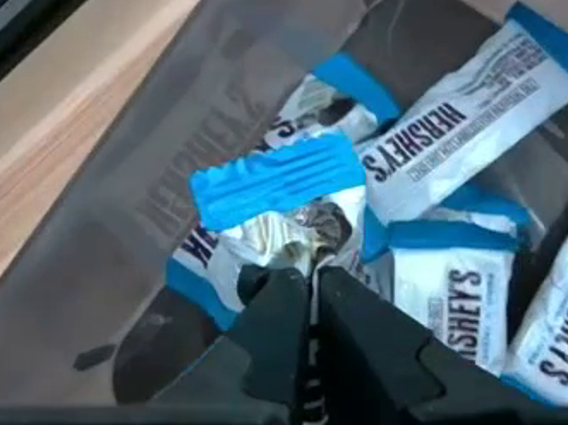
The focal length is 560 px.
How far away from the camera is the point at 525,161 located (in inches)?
6.87

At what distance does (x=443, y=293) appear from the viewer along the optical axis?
0.144 meters

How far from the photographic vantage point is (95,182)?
7.59 inches

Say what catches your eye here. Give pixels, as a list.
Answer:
- blue-and-white candy [282, 215]

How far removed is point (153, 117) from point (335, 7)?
72 millimetres

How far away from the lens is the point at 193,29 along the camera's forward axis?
19.1 cm

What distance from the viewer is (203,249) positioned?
168 millimetres

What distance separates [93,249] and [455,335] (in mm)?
122

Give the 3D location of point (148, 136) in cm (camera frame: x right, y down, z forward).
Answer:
(-4.7, -2.7, 19.1)

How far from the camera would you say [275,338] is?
7.4cm

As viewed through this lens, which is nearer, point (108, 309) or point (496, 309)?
point (496, 309)

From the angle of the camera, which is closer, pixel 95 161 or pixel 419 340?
pixel 419 340

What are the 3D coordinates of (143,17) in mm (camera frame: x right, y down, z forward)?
(-50, -69, 193)

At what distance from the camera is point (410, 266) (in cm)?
14.4

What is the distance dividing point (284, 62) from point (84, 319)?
0.367ft

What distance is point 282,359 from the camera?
6.9cm

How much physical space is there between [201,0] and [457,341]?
0.137m

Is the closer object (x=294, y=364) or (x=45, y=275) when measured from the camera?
(x=294, y=364)
